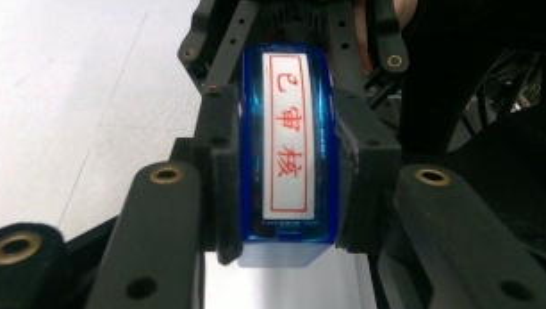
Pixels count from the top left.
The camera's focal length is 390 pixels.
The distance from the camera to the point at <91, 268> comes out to 7.0 cm.
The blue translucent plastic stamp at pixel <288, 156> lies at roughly 9.6 cm from the camera.
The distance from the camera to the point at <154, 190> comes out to 7.3 cm.
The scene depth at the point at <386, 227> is 8.7 cm.
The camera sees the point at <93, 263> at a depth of 7.1 cm.
